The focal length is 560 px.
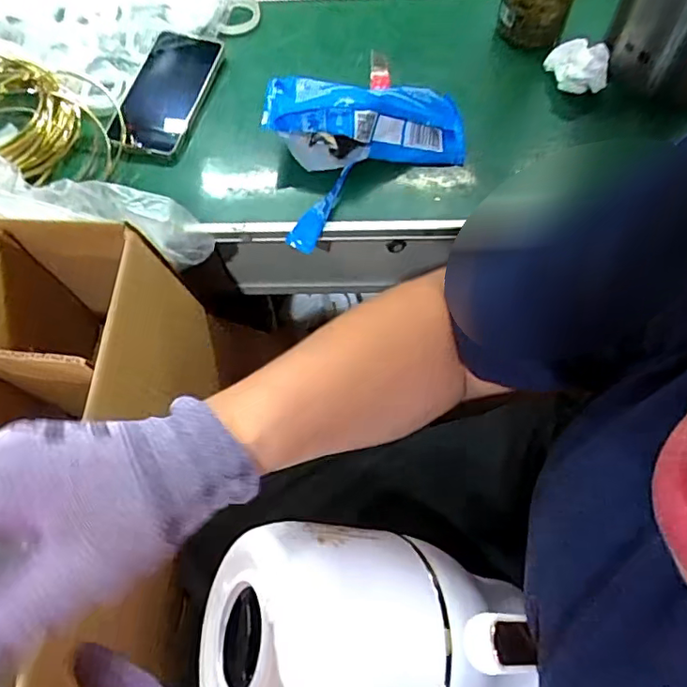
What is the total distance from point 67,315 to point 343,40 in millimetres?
452

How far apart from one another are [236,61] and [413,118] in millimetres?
232

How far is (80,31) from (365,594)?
0.672m

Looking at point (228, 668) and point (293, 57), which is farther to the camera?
point (293, 57)

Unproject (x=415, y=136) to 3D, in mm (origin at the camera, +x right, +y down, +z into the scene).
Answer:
(71, -204, 551)

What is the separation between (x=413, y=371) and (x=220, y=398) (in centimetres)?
12.1

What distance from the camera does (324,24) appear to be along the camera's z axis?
0.667 meters

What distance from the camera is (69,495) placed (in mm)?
209

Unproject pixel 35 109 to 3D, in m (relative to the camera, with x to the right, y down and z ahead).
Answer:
(-0.335, -0.254, 0.608)

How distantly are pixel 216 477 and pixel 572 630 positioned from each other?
0.594ft

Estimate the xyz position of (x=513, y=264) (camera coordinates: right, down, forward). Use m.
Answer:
(0.108, -0.050, 0.355)

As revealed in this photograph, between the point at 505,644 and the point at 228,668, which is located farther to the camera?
the point at 228,668

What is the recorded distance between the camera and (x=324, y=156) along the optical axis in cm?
56.7

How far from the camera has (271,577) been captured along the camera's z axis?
32.8 centimetres

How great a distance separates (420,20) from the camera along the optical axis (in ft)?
2.164

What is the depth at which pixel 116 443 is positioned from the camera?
8.95 inches

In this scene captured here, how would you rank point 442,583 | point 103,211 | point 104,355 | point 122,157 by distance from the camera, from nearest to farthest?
1. point 442,583
2. point 104,355
3. point 103,211
4. point 122,157

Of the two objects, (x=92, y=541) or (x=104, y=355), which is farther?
(x=104, y=355)

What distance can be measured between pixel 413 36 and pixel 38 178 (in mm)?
438

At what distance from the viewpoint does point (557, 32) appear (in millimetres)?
604

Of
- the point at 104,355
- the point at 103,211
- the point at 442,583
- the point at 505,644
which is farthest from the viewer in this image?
the point at 103,211

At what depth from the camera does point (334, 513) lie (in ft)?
1.466

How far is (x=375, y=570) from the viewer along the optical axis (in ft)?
1.144
